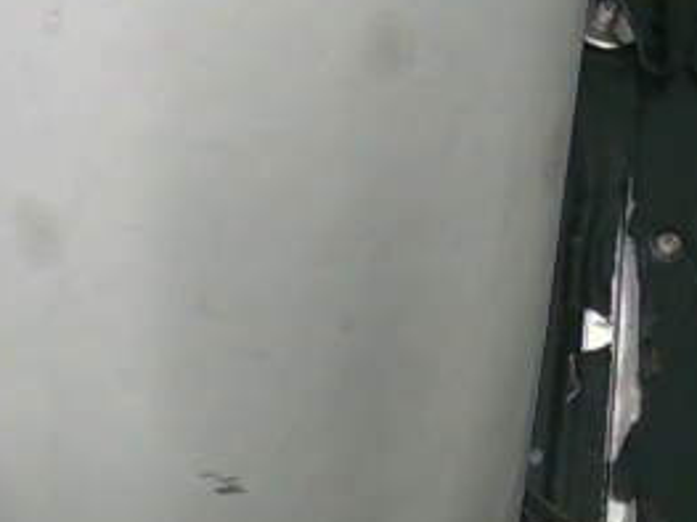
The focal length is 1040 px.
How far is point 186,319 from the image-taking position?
0.077 metres

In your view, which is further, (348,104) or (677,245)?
(677,245)

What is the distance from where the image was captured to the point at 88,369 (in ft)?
0.260

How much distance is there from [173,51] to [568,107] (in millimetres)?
38

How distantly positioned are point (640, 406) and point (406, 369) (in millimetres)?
295

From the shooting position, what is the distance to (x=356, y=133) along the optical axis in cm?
7.6

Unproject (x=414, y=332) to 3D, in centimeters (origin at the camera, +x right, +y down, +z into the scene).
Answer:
(0.5, 0.6, 8.2)

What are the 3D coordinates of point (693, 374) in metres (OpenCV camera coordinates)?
(0.119, 0.040, 0.365)

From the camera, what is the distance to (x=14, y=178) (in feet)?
0.260

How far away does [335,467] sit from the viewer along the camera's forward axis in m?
0.081

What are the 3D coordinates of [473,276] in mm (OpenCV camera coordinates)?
(10, 1, 85)

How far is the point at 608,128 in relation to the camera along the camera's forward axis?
0.406 m

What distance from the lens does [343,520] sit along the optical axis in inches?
3.26

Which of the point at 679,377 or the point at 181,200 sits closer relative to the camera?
the point at 181,200

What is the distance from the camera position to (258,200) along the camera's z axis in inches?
2.97

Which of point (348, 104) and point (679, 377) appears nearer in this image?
point (348, 104)

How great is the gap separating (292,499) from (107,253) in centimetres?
2.4

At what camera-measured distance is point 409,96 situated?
0.077 meters

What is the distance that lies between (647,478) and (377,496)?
11.28 inches
